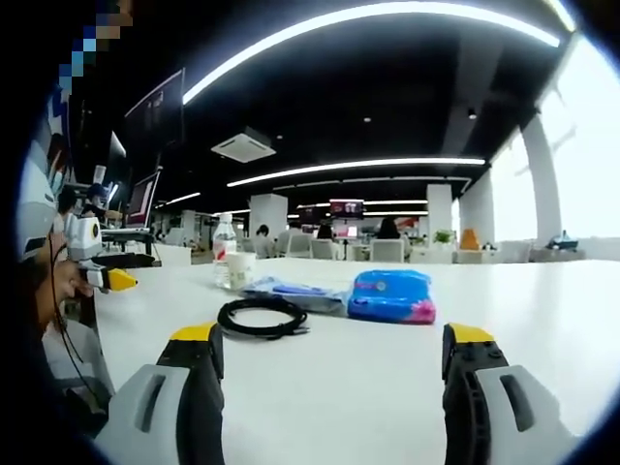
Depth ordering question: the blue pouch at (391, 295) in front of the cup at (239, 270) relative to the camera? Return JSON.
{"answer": true}

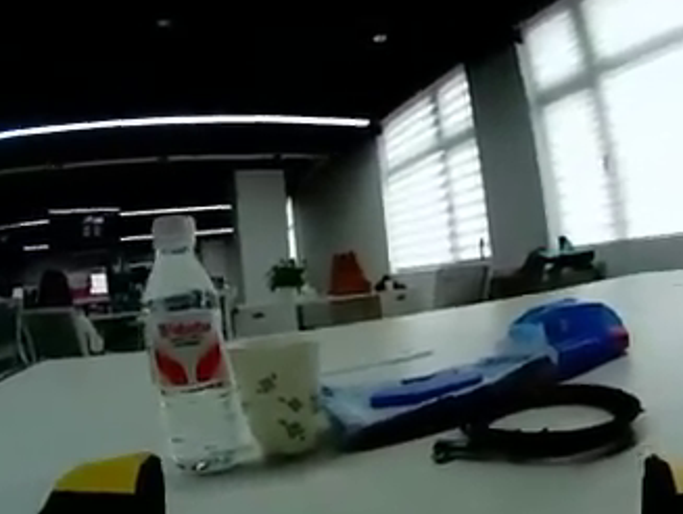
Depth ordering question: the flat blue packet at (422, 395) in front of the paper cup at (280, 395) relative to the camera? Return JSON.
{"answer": false}

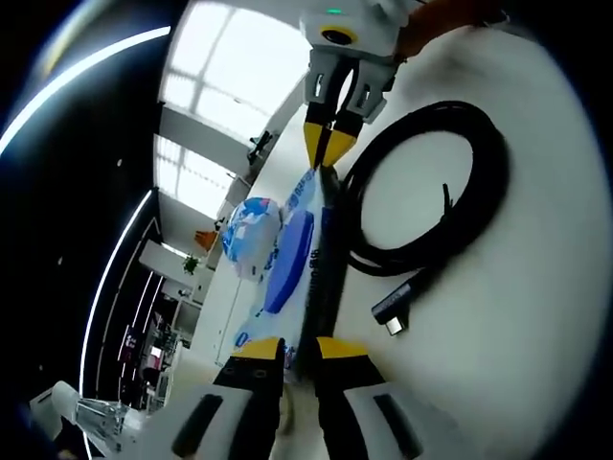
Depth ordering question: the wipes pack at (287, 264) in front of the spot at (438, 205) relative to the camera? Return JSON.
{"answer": false}

